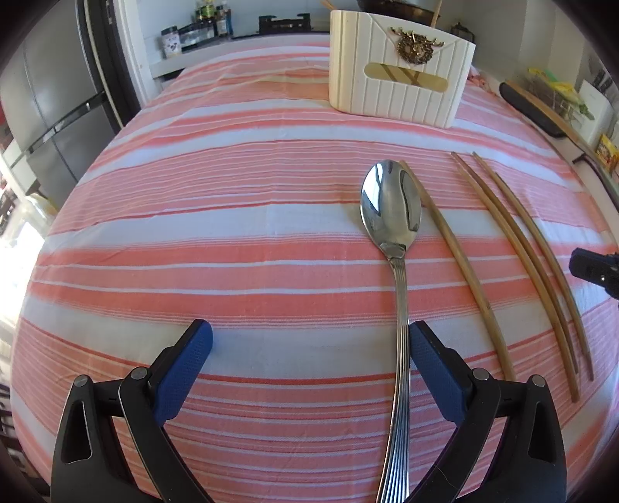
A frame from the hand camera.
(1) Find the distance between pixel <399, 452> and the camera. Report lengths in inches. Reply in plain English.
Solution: In camera coordinates, pixel <399, 452> has a depth of 2.9 inches.
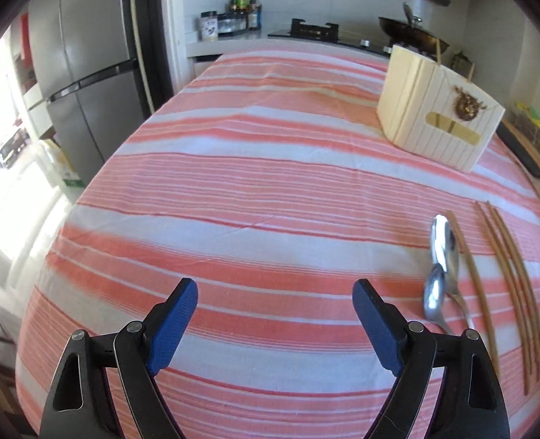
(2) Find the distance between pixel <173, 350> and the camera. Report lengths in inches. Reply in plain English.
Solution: In camera coordinates, pixel <173, 350> has a depth of 3.0 inches.
